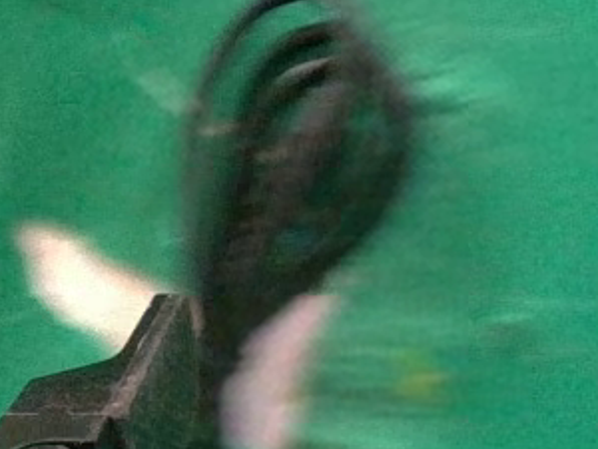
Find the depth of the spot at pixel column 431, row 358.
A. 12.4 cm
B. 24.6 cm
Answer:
B
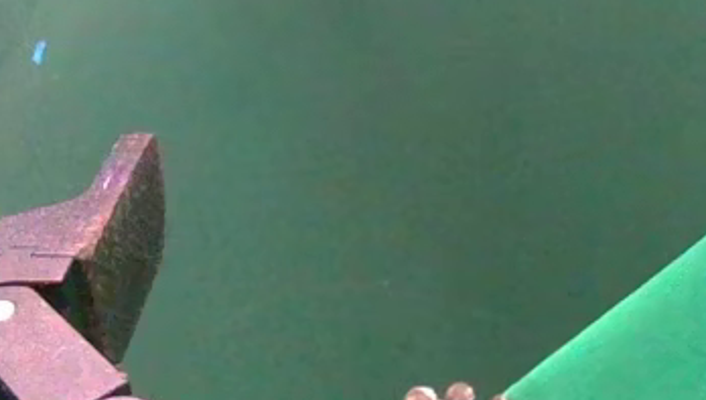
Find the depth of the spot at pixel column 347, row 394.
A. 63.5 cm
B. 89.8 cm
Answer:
A
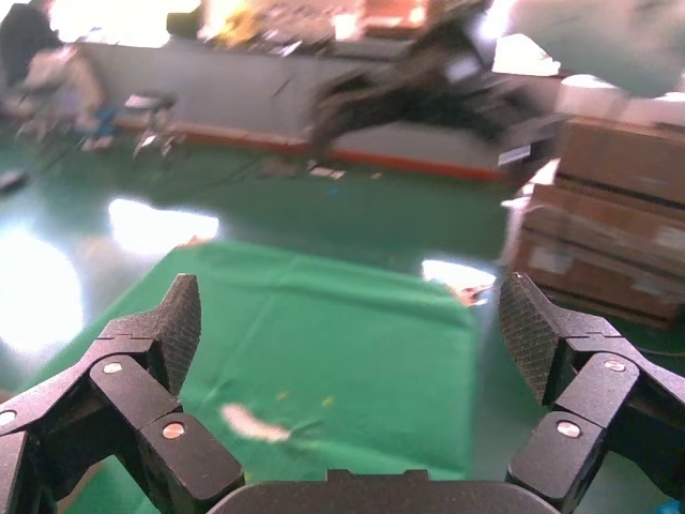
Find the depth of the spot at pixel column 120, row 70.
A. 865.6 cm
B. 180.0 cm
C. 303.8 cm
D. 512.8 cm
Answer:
C
